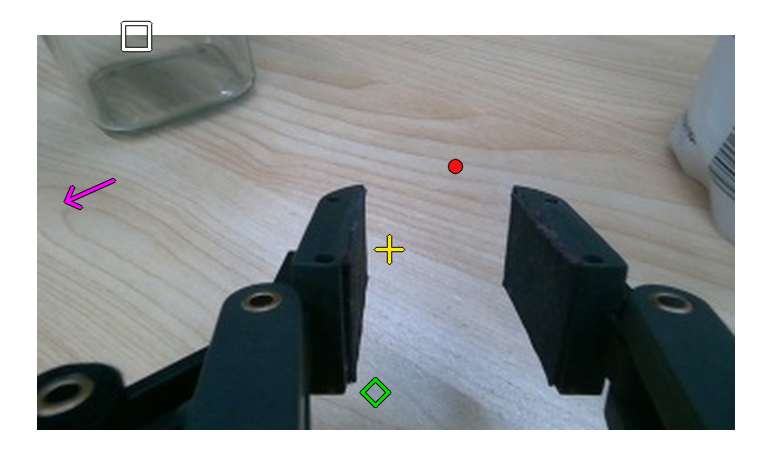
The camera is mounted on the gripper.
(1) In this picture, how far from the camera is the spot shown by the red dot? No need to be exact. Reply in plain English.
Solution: Somewhere near 19 cm.
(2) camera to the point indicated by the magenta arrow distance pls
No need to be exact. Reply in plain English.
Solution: It's roughly 17 cm from the lens.
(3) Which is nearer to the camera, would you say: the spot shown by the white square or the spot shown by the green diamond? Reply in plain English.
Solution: Looks like the spot shown by the green diamond.
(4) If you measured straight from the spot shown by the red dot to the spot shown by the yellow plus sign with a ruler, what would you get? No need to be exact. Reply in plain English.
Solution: That's roughly 5 cm.
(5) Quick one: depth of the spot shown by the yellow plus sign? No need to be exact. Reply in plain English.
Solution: Estimated at 16 cm.
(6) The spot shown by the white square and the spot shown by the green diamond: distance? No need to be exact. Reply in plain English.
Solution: Approximately 15 cm.
